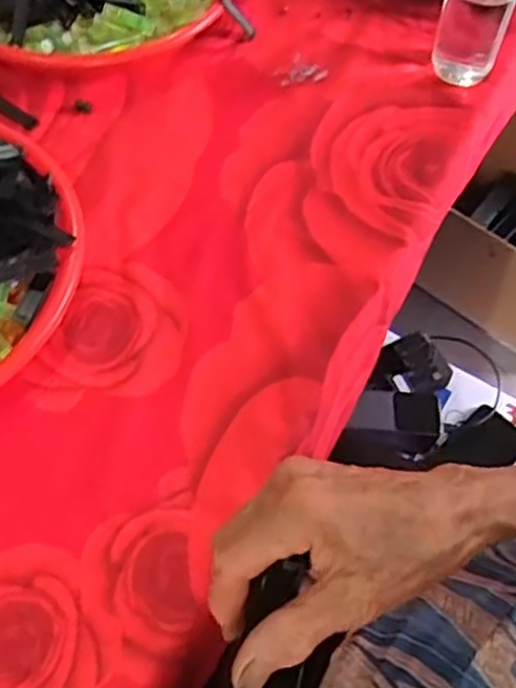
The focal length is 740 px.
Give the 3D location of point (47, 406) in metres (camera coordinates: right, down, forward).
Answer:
(-0.123, 0.037, 0.440)

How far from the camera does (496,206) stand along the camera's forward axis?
3.889 ft

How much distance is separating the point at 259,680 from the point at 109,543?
0.415 feet

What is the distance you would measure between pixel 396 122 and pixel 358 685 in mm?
409

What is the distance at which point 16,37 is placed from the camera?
56.9cm

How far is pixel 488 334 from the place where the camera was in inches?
41.14

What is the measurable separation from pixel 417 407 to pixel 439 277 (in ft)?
0.750

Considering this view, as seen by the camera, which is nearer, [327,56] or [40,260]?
[40,260]

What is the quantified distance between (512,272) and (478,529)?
0.720m

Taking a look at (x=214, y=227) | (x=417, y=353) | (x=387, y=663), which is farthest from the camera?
(x=417, y=353)

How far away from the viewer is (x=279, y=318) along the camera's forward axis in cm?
47.2

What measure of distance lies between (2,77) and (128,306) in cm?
24.0

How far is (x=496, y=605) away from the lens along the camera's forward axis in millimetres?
366

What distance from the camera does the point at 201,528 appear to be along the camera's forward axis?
1.334 feet

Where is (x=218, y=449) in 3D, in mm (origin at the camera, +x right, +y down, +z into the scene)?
(-23, 61, 432)

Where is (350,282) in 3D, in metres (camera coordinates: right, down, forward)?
(0.061, -0.040, 0.487)

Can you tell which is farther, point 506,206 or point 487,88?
point 506,206

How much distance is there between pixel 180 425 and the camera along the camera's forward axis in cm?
43.6

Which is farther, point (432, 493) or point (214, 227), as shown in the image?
point (214, 227)

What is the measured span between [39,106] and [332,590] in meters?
0.432

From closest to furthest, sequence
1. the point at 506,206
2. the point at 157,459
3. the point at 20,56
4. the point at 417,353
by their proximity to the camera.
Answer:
the point at 157,459 < the point at 20,56 < the point at 417,353 < the point at 506,206

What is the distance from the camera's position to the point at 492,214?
3.906ft

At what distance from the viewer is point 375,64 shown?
0.613 metres
